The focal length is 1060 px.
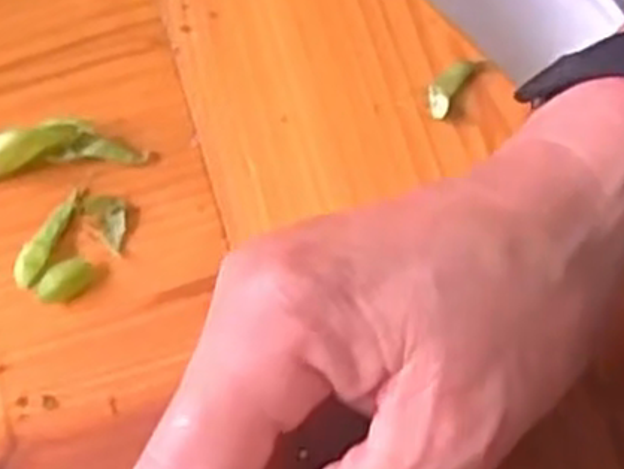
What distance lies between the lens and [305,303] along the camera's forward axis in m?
0.218

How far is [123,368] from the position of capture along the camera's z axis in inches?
12.17

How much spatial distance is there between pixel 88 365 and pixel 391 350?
124 mm

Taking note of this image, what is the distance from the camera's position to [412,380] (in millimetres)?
216

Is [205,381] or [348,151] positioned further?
[348,151]

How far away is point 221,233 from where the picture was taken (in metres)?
0.324

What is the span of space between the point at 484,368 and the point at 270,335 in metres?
0.044

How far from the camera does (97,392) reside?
1.008 feet

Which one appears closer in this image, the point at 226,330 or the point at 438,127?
the point at 226,330

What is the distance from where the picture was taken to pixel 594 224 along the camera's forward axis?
23.7cm

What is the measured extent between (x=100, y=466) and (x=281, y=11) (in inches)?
6.16

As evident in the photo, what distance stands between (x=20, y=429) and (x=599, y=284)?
0.553ft

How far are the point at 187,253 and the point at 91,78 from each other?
0.230 feet

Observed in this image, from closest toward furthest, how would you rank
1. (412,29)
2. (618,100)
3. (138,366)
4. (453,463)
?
(453,463), (618,100), (138,366), (412,29)

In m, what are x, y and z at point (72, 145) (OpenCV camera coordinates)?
(-0.075, -0.028, 0.332)

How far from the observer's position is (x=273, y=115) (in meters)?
0.338

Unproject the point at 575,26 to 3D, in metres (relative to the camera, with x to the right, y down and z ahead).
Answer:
(0.211, -0.166, 0.839)

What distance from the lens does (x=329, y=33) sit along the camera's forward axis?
348 millimetres

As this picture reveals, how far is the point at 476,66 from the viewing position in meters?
0.341

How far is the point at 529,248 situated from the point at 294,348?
0.179ft

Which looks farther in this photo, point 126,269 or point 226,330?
point 126,269

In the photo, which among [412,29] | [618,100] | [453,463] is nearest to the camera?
[453,463]

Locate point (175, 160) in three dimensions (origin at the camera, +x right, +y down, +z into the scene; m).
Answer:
(-0.043, -0.023, 0.333)
